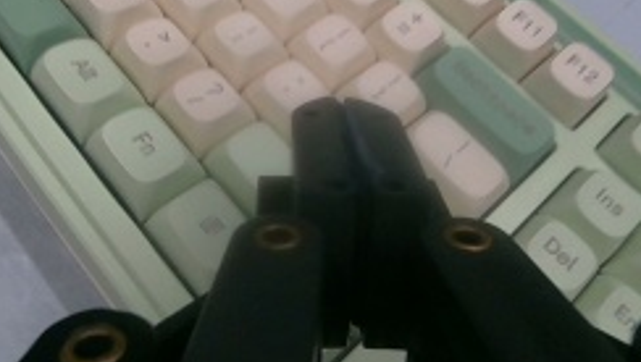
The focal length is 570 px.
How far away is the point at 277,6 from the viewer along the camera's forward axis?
147 mm

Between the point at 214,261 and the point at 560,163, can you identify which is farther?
the point at 560,163

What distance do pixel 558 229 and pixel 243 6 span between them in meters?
0.096

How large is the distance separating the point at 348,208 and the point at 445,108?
0.244 ft

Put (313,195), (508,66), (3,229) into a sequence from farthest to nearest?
(508,66), (3,229), (313,195)

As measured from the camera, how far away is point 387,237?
0.079 m

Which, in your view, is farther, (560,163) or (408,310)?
(560,163)

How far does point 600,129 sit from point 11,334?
15.3cm

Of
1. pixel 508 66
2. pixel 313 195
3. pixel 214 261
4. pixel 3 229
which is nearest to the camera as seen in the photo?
pixel 313 195

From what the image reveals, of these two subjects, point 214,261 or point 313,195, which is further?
point 214,261

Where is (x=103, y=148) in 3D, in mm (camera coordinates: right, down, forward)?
(-46, -7, 120)

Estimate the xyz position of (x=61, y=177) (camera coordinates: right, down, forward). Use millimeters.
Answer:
(-56, -1, 121)

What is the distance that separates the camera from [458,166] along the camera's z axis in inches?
5.34

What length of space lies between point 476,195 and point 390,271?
0.197 ft

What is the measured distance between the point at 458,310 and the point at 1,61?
119 mm

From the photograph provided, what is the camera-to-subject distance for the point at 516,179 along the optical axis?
0.143 meters

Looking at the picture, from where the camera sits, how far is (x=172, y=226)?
0.115 m

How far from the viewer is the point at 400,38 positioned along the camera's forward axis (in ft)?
0.485

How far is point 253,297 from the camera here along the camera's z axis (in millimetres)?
62

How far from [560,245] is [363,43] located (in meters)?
0.067

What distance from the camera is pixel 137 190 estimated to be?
0.118 m

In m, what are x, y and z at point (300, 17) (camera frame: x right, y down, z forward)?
(-0.005, -0.043, 0.147)

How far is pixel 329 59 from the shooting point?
0.467 feet
